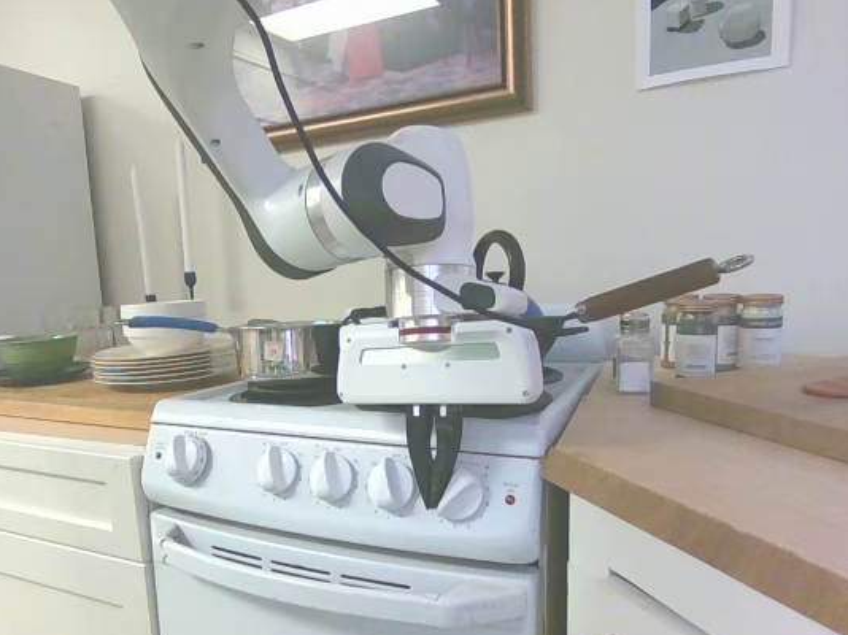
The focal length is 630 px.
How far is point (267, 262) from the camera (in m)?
0.589
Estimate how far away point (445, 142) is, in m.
0.563
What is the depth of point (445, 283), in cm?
55.0
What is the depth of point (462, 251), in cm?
56.8
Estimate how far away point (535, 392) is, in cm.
53.5
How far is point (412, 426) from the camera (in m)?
0.596
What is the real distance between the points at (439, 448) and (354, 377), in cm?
10.9
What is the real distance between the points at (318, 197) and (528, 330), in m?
0.212
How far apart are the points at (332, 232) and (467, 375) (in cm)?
17.4
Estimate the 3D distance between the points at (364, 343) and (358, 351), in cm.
1.1
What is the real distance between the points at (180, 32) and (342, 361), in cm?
32.2
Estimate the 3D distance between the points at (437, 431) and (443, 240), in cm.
17.4
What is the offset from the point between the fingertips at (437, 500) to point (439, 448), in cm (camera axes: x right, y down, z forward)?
0.0, -5.1, -1.3
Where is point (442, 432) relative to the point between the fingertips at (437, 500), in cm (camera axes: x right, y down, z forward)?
0.2, -6.6, -1.5
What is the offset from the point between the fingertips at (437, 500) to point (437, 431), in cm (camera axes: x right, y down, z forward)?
-0.2, -6.8, -1.2
